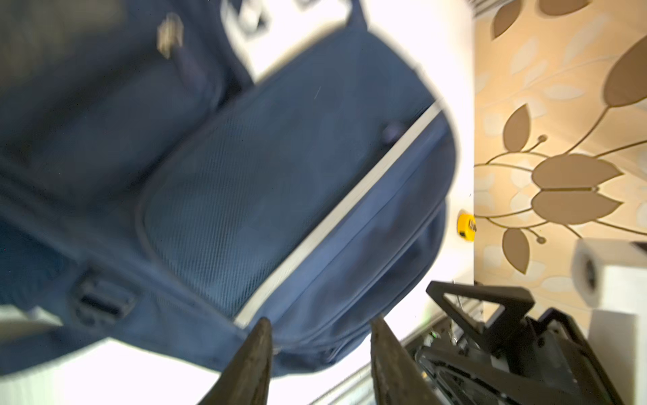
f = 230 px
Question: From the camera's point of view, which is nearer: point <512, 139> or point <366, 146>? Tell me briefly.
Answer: Of point <512, 139> and point <366, 146>, the lower depth value goes to point <366, 146>.

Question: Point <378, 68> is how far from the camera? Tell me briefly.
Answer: Point <378, 68> has a depth from the camera of 0.221 m.

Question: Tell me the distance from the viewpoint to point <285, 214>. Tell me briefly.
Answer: Point <285, 214> sits 0.171 m from the camera.

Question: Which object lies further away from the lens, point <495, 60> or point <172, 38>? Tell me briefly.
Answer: Of point <495, 60> and point <172, 38>, the one farther from the camera is point <495, 60>.

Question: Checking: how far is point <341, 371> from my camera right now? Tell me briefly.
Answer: From the lens, point <341, 371> is about 0.333 m away.

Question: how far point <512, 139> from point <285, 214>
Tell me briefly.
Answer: The distance separating point <512, 139> and point <285, 214> is roughly 0.695 m.

